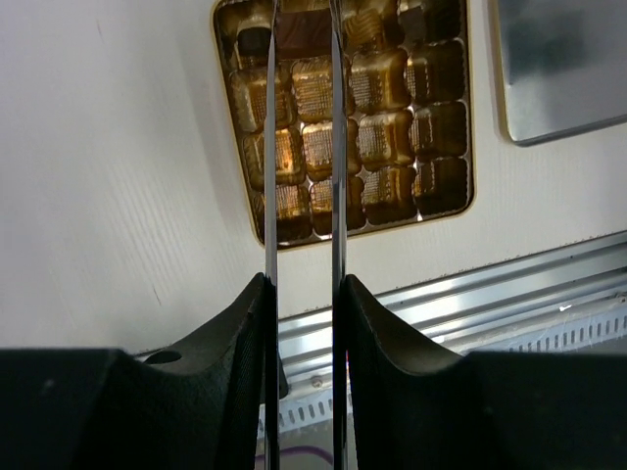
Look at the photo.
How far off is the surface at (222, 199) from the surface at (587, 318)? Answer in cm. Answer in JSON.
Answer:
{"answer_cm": 42.1}
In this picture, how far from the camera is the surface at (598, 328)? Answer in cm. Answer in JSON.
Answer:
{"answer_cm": 43.9}
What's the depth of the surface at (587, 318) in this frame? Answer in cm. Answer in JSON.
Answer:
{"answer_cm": 43.2}
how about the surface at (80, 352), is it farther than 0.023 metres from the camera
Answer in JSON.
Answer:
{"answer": true}
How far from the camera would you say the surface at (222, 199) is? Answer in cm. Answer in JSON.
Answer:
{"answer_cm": 33.6}
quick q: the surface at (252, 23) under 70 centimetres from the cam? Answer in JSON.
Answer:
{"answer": true}
